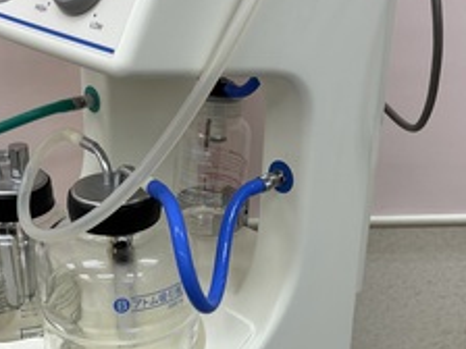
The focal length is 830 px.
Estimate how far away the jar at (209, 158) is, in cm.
88.8
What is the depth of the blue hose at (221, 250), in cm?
77.9
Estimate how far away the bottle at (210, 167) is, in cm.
88.8
